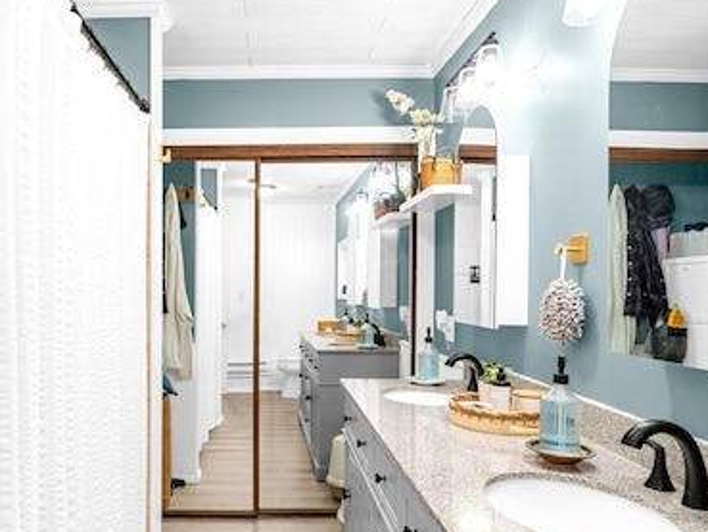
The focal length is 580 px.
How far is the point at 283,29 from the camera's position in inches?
110

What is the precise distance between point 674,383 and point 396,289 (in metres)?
2.08

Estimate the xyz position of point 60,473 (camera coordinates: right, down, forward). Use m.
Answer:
(-0.70, 0.50, 1.28)

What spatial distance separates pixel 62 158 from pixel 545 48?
161 cm

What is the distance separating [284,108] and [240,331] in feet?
4.27

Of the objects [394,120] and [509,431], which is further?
[394,120]

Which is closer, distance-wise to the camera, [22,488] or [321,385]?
[22,488]

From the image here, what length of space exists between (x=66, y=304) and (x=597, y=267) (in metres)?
1.45

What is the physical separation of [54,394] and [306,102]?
2427mm

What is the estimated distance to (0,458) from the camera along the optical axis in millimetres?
1049

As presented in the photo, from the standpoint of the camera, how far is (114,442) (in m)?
1.72

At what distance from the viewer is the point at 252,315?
10.9ft

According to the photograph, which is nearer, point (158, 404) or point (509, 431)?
point (509, 431)

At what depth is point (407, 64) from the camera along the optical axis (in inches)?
131

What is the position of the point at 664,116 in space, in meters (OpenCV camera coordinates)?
(0.67, -0.33, 1.43)

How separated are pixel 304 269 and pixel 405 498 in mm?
2041

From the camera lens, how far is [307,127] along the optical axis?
3299 millimetres

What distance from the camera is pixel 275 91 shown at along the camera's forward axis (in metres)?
3.29

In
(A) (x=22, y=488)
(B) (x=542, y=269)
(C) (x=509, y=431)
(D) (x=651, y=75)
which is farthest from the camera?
(B) (x=542, y=269)

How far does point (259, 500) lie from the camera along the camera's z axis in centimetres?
325

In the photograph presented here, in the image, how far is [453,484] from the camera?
51.0 inches

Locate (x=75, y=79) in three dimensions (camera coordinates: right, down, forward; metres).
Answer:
(-0.74, -0.50, 1.46)

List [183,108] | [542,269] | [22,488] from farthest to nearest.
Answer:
[183,108] > [542,269] > [22,488]
